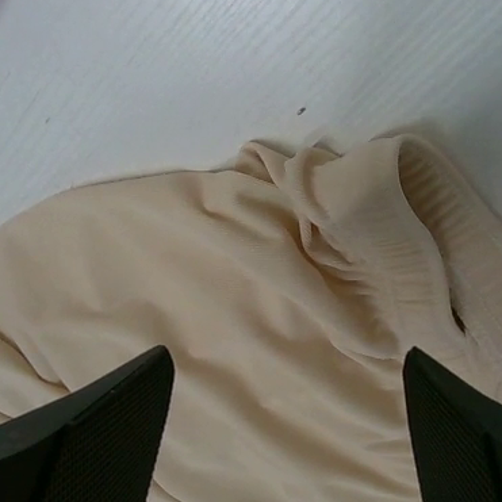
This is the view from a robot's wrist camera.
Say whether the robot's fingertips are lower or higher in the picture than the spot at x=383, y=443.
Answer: higher
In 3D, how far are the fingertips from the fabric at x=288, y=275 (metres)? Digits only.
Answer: 0.079
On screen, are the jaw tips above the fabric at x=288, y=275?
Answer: no
